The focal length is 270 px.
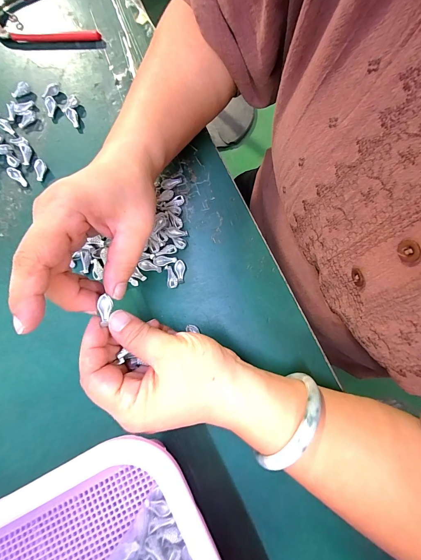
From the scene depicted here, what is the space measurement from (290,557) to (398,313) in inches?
8.71

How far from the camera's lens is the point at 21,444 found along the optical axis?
26.9 centimetres

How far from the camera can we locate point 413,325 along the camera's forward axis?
15.7 centimetres

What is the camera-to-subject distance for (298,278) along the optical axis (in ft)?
0.95

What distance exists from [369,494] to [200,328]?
0.16 m

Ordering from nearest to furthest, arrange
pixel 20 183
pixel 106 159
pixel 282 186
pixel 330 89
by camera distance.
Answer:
pixel 330 89 < pixel 106 159 < pixel 282 186 < pixel 20 183

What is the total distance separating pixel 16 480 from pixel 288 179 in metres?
0.34

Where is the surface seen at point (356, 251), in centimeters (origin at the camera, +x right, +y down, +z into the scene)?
(10.0, -2.2, 17.7)

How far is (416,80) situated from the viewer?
122 millimetres

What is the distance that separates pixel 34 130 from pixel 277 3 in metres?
0.26

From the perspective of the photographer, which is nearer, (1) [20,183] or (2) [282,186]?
(2) [282,186]

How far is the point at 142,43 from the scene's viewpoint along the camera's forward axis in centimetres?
28.9

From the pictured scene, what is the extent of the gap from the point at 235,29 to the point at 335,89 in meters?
0.12

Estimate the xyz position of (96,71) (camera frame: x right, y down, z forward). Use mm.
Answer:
(-124, -234, 287)

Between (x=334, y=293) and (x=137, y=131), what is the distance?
198 millimetres

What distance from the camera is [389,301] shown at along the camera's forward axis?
0.542 ft

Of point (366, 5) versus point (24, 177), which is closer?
point (366, 5)

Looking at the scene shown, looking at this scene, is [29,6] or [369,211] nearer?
[369,211]

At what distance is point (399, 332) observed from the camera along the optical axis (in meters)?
0.17

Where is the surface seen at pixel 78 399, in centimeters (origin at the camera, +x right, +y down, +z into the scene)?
(-11.4, 10.1, 26.4)

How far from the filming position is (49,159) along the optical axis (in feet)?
0.94

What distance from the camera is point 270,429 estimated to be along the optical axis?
0.19 metres

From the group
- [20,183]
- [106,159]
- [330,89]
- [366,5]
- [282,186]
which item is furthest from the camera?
[20,183]
